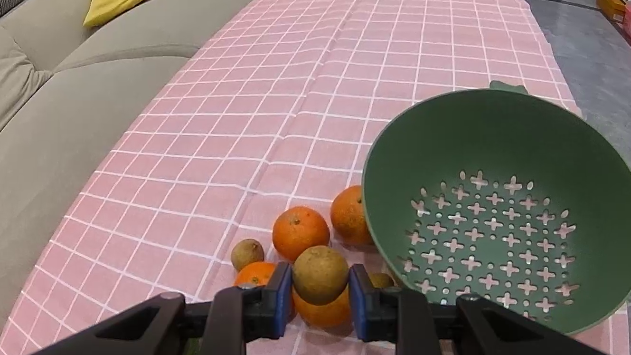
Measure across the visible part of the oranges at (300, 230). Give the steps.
Real size ~ 4.2 cm
Endpoints: (273, 244), (324, 219)
Size in pixels = sqrt((324 - 273)**2 + (244 - 219)**2) = 57 px
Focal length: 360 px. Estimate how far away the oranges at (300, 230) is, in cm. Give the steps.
Depth = focal length * real size / size in pixels = 360 * 4.2 / 57 = 26.5 cm
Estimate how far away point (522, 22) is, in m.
0.494
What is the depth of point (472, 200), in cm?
28.3
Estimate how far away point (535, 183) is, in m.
0.268
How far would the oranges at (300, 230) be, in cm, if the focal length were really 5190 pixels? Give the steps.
Depth = focal length * real size / size in pixels = 5190 * 4.2 / 57 = 382.4 cm
